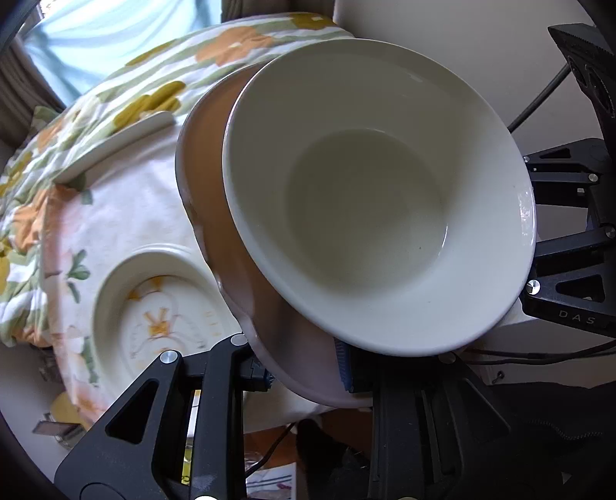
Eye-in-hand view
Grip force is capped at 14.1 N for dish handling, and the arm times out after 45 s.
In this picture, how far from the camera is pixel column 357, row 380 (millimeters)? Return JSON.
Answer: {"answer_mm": 66}
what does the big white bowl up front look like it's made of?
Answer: Glazed ceramic, by the look
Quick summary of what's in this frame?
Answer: A white bowl and a scalloped pinkish-brown plate are held up close to the camera by black gripper hardware, with another white dish on a floral-patterned surface and flowered bedding behind.
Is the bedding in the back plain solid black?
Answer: No, it's striped green and white with orange and yellow flowers.
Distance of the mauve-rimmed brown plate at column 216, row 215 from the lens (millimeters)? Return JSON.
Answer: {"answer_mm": 77}
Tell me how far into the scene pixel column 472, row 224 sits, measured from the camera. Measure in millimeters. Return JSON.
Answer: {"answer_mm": 95}
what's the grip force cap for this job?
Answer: 14.1 N
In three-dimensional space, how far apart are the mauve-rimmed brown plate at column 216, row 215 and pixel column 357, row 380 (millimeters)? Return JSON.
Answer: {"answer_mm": 72}
